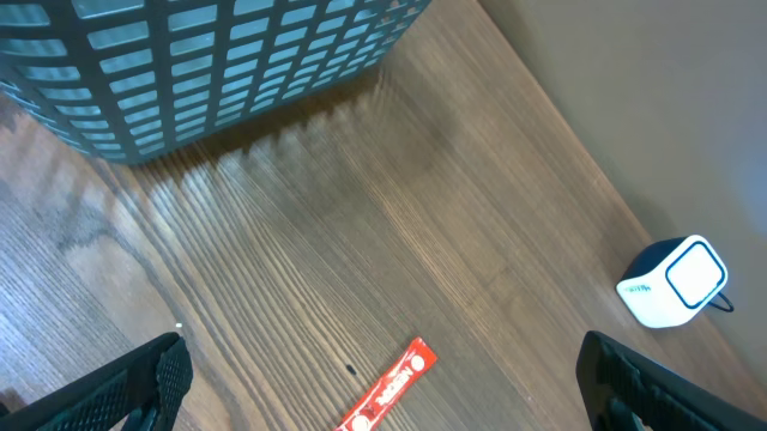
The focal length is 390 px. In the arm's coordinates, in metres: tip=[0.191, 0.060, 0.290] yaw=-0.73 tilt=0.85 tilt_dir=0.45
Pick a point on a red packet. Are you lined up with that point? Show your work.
Red packet: at (363, 411)
Going straight down, the gripper lands at: (252, 341)
Error right in the image ≈ 0.111 m
Error up in the image ≈ -0.064 m
Image right, in the arm's axes = (cos(yaw), sin(yaw)) = (cos(-0.73), sin(-0.73)) = (0.745, -0.667)
Image up, in the arm's axes = (-sin(yaw), cos(yaw)) = (0.667, 0.745)
Move = error right × image right + error up × image up = 0.111 × (0.745, -0.667) + (-0.064) × (0.667, 0.745) = (0.040, -0.122) m
Goal = tip + move = (0.191, 0.060) + (0.040, -0.122) = (0.231, -0.062) m
Length of the move = √(0.040² + (-0.122)²) = 0.128 m
Lined up (within 0.02 m)? 0.128 ≥ 0.02, so no
